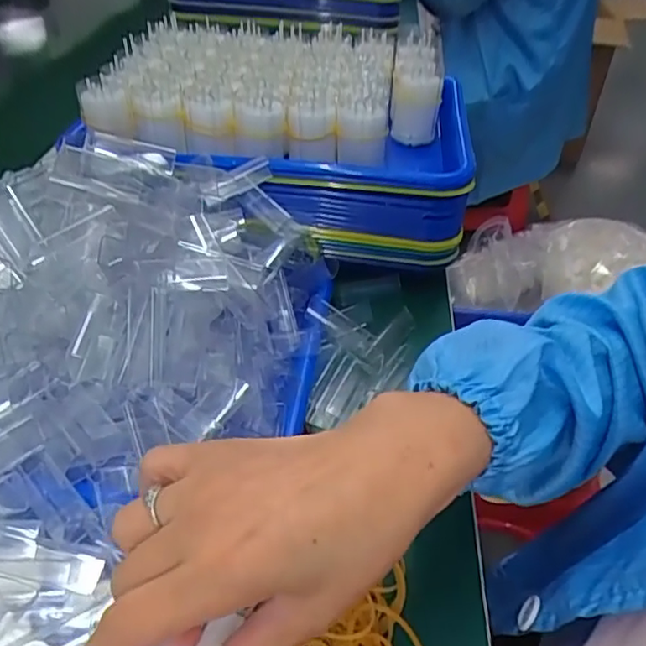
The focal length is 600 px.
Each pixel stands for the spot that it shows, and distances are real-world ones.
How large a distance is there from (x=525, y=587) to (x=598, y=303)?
228mm

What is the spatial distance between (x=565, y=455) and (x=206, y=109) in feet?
1.155

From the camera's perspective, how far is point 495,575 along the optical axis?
20.18 inches

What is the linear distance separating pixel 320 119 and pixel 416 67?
134mm

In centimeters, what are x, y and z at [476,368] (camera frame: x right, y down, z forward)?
(7.3, 2.2, 28.4)

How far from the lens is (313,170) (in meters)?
0.454

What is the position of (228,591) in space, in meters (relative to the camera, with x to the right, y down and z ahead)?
(-0.032, 0.090, 0.201)

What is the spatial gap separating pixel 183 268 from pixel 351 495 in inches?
7.45

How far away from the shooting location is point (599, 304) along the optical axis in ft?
1.094

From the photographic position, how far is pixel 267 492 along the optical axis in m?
0.221

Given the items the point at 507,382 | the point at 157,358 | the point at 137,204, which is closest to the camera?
the point at 507,382

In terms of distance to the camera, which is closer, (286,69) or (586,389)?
(586,389)

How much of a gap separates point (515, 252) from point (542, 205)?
1025mm

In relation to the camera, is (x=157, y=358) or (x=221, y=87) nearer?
(x=157, y=358)

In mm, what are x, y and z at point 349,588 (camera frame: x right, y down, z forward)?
(10, 97, 220)

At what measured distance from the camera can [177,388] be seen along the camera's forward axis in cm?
33.2

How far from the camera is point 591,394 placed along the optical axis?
28.6 centimetres

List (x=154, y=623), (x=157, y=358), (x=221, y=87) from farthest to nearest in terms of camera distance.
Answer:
(x=221, y=87)
(x=157, y=358)
(x=154, y=623)

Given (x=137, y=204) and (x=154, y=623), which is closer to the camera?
(x=154, y=623)

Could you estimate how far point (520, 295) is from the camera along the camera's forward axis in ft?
5.410

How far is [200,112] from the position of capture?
0.464 m

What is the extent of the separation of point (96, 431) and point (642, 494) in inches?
11.42

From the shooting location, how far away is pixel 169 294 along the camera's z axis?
0.340m
